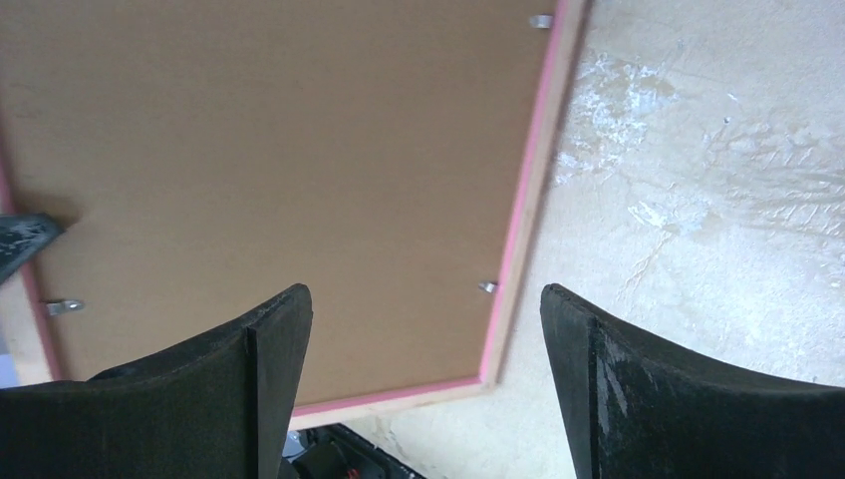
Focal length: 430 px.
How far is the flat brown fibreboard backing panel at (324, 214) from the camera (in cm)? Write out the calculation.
Real size: about 31.0 cm
Opposite edges: (51, 214), (538, 214)
Apparent size = 538 - 51 = 487 px
Distance from the camera = focal length * real size / apparent size = 430 * 31.0 / 487 = 27.4 cm
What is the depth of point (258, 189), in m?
0.265
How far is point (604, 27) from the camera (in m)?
0.282
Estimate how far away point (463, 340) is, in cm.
38.5
